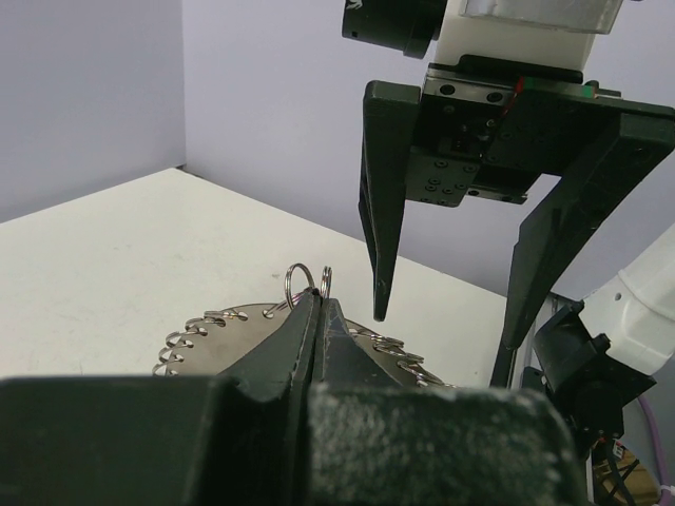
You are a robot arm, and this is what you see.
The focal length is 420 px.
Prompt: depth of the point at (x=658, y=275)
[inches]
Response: around 12 in

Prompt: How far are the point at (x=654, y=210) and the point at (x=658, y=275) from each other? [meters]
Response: around 0.31 m

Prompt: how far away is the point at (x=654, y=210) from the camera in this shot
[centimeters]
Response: around 55 cm

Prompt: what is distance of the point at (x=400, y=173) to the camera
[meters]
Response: around 0.19 m

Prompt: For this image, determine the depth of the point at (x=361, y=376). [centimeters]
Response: around 8 cm

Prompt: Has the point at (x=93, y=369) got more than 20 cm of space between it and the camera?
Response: yes

